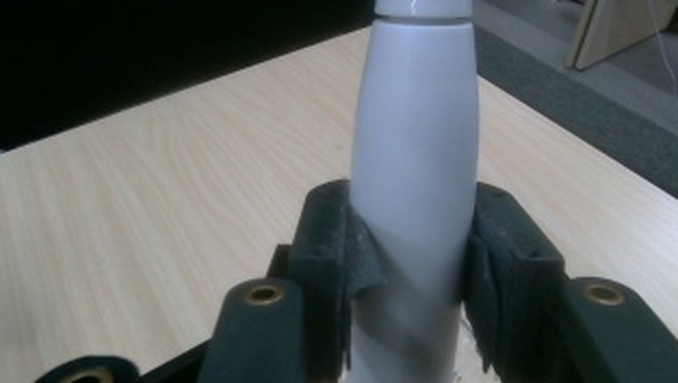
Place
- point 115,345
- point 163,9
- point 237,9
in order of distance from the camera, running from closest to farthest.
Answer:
point 115,345
point 163,9
point 237,9

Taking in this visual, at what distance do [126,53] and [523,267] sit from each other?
23.72 inches

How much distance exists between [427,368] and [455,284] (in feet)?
0.07

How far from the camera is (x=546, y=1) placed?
2.23 m

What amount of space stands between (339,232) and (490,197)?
0.03 meters

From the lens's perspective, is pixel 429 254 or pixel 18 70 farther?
pixel 18 70

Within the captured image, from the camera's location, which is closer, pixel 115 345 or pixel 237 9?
pixel 115 345

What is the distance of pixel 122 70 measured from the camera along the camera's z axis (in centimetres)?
58.0

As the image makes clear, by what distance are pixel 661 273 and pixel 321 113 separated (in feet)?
1.13

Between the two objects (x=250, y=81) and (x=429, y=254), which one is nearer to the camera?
(x=429, y=254)

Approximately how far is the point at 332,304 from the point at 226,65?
63.1cm

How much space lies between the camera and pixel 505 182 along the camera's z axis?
0.43 meters

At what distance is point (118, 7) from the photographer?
21.48 inches

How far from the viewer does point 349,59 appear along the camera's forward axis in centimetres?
57.9

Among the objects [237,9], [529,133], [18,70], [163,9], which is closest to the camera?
[529,133]

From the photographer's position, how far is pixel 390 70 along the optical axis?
0.264 feet

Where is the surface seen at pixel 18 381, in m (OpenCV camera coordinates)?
(-0.211, 0.125, 0.318)

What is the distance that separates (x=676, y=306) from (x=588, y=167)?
0.493 ft

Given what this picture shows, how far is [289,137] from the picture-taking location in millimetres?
481

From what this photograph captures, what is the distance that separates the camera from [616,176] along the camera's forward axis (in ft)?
1.40

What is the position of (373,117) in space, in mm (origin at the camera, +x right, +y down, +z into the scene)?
(6, -13, 84)

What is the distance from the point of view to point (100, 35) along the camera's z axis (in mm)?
551

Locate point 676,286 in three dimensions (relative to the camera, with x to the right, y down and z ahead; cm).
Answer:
(25.7, 7.3, 34.4)
